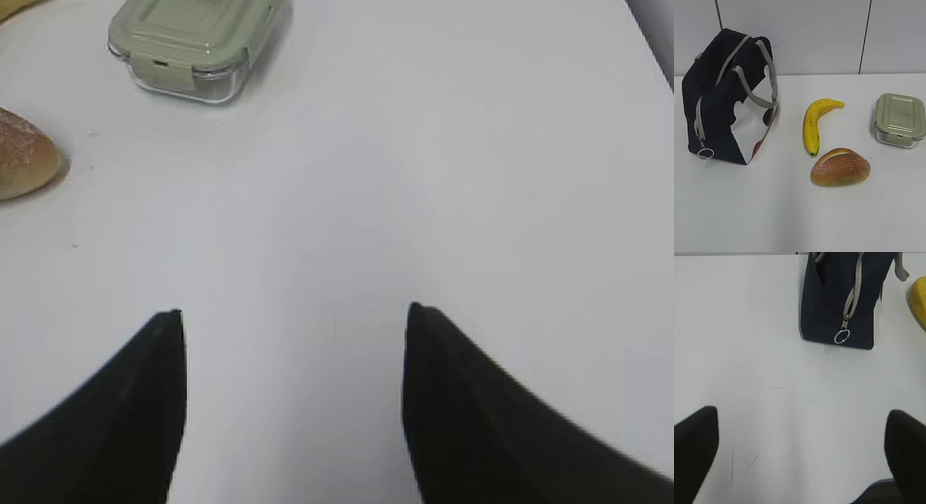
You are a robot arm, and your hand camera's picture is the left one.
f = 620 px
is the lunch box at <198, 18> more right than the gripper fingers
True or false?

False

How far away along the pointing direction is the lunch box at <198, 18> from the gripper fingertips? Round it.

About 36 centimeters along the axis.

